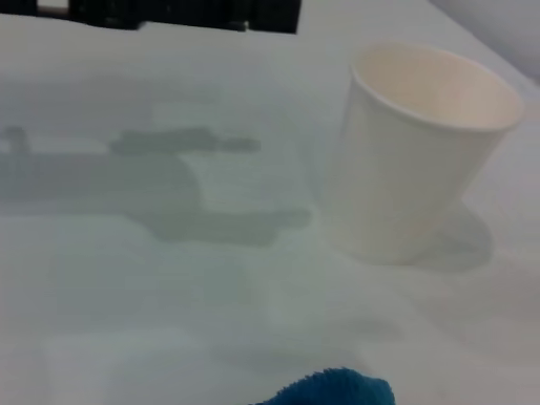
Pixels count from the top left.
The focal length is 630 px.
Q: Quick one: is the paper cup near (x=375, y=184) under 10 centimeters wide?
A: yes
